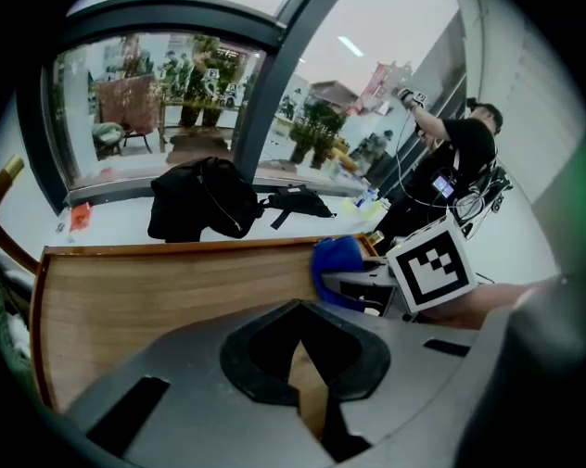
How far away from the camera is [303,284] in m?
0.21

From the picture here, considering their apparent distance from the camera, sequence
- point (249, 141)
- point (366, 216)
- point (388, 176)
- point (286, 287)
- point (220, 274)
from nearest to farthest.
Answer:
point (220, 274) < point (286, 287) < point (249, 141) < point (366, 216) < point (388, 176)

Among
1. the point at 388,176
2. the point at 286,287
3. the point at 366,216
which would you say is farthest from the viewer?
the point at 388,176

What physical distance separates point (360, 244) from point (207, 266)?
318 mm

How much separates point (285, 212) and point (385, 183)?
1450 mm

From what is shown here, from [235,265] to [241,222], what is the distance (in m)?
0.39

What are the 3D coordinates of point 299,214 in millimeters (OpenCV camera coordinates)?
(38, -107, 761)

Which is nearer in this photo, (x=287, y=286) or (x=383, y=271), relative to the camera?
(x=383, y=271)

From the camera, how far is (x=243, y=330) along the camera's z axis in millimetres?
61

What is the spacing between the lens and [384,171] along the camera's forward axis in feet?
4.59

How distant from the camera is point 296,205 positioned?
0.74 meters

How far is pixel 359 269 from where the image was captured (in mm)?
192

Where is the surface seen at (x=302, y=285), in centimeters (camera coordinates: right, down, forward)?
(1.5, 7.9, 20.4)

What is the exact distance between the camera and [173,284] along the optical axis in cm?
13.1

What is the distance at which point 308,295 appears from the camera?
0.655ft

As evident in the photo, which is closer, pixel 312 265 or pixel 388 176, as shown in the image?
pixel 312 265

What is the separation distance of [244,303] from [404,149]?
1951 mm

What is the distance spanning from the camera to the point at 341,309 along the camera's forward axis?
0.09 meters

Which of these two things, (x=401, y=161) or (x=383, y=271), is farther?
(x=401, y=161)

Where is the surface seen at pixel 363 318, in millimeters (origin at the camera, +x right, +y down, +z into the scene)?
(42, 51, 72)

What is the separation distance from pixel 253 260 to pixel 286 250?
0.06 m

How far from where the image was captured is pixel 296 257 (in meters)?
0.23

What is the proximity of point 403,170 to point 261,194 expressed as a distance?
162.8 cm
